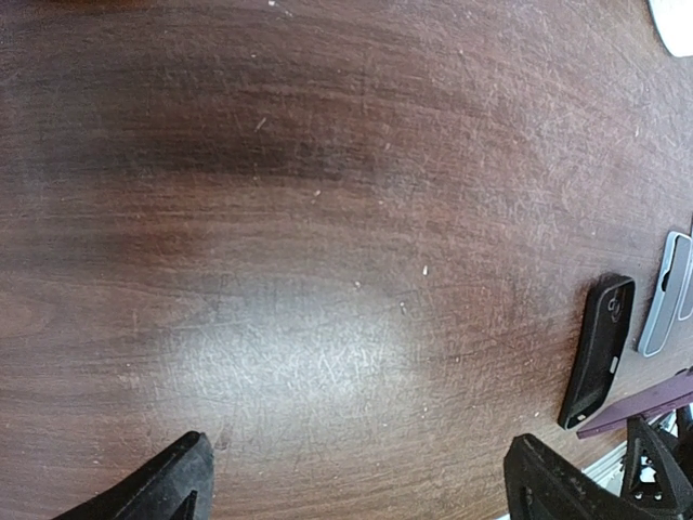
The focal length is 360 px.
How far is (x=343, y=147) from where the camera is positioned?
0.519 ft

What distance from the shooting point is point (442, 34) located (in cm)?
15.9

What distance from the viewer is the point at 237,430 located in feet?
0.576

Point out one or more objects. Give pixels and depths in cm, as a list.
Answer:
- silver phone (666,293): 31.4 cm
- black case (598,352): 27.9 cm

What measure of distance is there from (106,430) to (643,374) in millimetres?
570

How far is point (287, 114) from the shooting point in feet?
0.476

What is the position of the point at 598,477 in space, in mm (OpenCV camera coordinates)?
(379, 321, 421)

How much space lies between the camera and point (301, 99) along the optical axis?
0.145 meters

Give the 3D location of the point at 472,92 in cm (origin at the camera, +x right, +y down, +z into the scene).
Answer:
(6.3, -9.6, 17.4)

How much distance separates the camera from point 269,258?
0.159 meters

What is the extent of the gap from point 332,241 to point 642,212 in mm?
305

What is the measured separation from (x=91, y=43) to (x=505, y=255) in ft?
0.799

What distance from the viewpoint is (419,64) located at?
160mm

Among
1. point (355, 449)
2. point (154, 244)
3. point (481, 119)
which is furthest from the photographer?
point (355, 449)

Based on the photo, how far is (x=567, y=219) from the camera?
8.92 inches

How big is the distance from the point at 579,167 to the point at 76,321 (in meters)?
0.315

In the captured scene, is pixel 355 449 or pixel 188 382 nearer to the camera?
pixel 188 382

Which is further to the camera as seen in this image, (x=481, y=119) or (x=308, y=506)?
(x=308, y=506)
